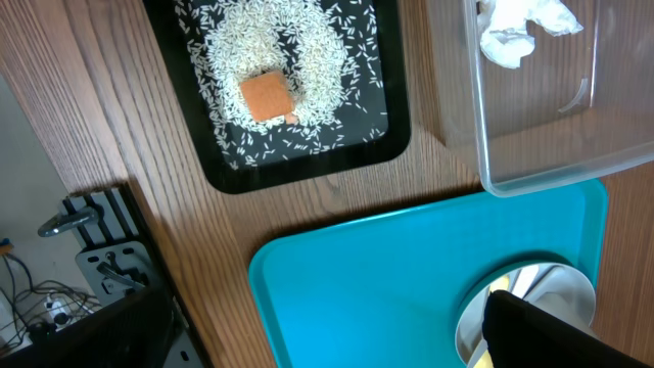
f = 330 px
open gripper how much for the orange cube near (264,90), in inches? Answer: 1.4 inches
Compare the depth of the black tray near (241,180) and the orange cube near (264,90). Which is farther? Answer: the black tray
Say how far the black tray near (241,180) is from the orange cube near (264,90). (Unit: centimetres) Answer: 9.3 centimetres
